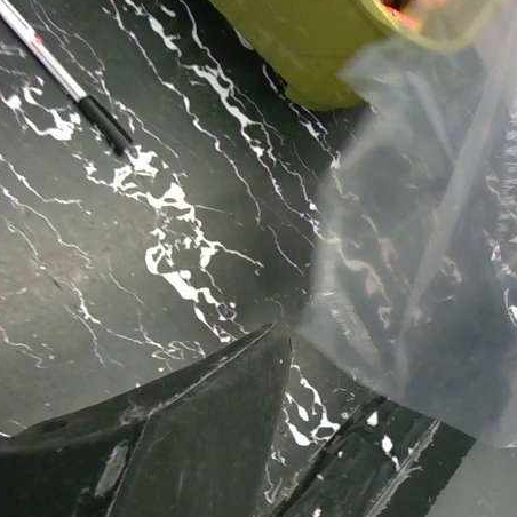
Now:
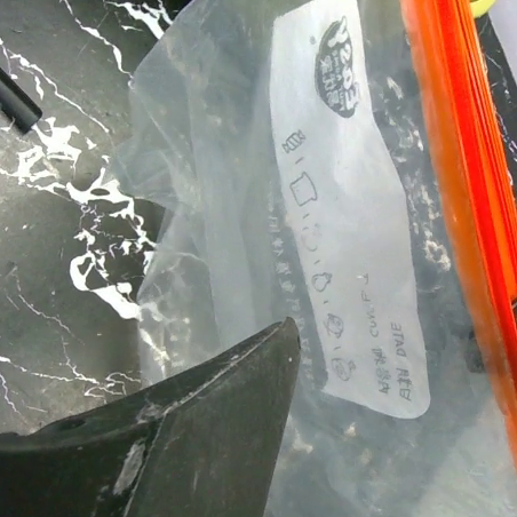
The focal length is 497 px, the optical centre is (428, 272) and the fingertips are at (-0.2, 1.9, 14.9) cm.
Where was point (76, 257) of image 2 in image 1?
[150, 248]
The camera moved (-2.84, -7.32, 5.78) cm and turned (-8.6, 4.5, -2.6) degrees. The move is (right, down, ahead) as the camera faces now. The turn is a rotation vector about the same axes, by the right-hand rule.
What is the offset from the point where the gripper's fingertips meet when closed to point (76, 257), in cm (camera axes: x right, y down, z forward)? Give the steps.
Same point in image 1: (150, 248)
Lens distortion: small
Without the rotation = (150, 248) rotated by (8.6, -4.5, 2.6) degrees = (93, 154)
Shift in y = 154 - 257 = -103 px
Pixels from centre = 154 - 272 = -118 px
Depth = (focal length · move down - pixels from centre · move ahead) / shift = (497 · (-7.32) - (-118) · 5.78) / (-103) = (-3638.04 - (-682.04)) / (-103) = -2956 / (-103) = 28.7 cm
Right of the camera ≈ -20.7 cm
Down from the camera ≈ -0.9 cm
From the fingertips = (right, down, depth) - fingertips = (-20.7, -0.9, 28.7) - (-0.2, 1.9, 14.9) = (-20.5, -2.8, 13.8) cm
Between the fingers? no
